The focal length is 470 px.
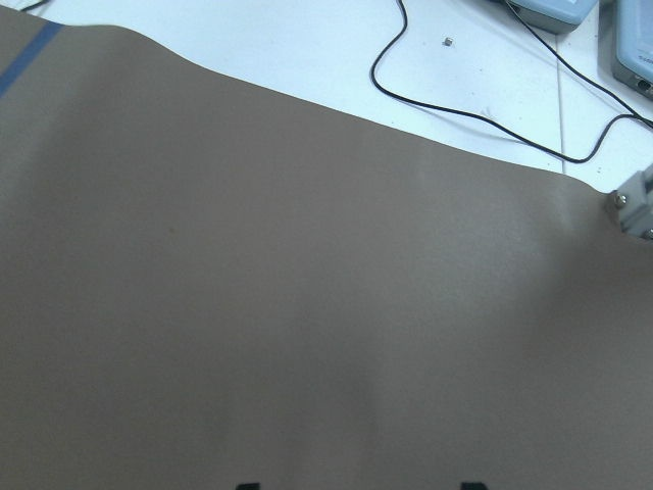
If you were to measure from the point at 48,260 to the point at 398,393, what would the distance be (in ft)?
0.57

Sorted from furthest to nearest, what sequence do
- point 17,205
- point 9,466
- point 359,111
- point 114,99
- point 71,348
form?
point 359,111
point 114,99
point 17,205
point 71,348
point 9,466

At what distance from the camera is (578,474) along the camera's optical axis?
8.43 inches

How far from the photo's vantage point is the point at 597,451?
8.69 inches

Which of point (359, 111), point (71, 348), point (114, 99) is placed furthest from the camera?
point (359, 111)

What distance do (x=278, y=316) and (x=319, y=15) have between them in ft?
1.27

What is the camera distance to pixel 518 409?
0.22 m

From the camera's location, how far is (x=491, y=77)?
19.67 inches

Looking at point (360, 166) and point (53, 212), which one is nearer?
point (53, 212)

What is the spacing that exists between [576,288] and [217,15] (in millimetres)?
405

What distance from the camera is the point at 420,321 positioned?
0.24 metres

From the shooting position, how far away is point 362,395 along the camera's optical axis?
0.705 ft

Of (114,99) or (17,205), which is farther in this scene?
(114,99)

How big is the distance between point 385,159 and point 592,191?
0.437 ft

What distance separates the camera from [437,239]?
0.869 ft

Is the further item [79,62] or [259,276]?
[79,62]

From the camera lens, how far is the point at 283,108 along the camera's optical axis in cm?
29.2

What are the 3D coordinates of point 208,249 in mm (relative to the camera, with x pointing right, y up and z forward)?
(-59, -1, 237)

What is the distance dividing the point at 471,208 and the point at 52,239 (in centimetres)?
22.4

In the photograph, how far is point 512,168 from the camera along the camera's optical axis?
0.976ft

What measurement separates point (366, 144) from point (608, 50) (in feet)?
1.48

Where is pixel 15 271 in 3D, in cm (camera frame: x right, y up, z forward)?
(-14.2, -1.1, 21.5)

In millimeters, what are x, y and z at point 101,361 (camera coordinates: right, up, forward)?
(-96, -49, 203)
